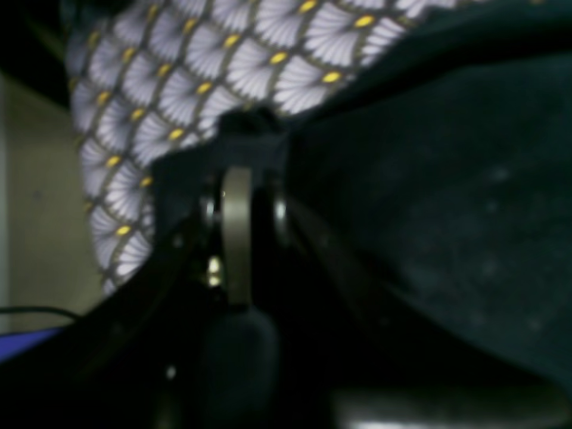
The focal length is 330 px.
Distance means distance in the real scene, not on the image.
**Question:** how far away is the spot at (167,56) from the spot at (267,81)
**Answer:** 2 in

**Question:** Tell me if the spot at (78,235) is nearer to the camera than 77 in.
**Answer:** yes

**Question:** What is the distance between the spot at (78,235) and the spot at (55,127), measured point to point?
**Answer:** 16 in

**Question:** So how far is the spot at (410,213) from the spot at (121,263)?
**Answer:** 5 in

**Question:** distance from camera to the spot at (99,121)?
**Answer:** 7 in

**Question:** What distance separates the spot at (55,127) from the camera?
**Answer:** 43 in

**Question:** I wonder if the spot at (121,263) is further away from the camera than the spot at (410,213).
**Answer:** yes

